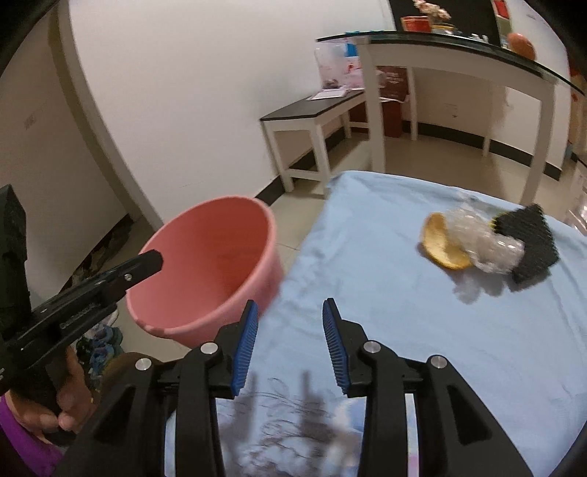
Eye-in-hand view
- Is the spot at (438, 217) located more distant from the camera compared to the spot at (172, 346)?
- No
- Which is the closer of the two, the spot at (160, 189) or the spot at (390, 128)?
- The spot at (160, 189)
- Find the curved orange fruit peel and give the pixel. (Use "n/a" if it's out of view.)
- (442, 241)
- How far back from the lens is the pale blue cloth-covered table at (385, 286) in cm? A rough figure will do. (Use "n/a" if it's out of view.)
- 20 centimeters
